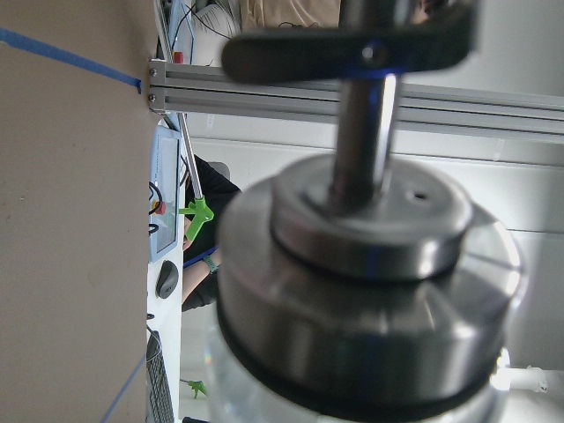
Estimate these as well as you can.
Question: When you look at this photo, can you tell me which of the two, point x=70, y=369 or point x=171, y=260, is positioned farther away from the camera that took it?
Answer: Point x=171, y=260 is farther.

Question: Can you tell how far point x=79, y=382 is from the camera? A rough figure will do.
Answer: Close to 41 cm.

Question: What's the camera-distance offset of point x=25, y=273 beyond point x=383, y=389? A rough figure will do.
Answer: By about 18 cm.

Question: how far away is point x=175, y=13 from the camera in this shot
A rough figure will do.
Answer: Estimated at 92 cm.

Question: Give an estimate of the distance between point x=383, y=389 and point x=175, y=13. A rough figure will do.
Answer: 97 cm

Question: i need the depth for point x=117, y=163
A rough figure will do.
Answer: I'd estimate 47 cm.

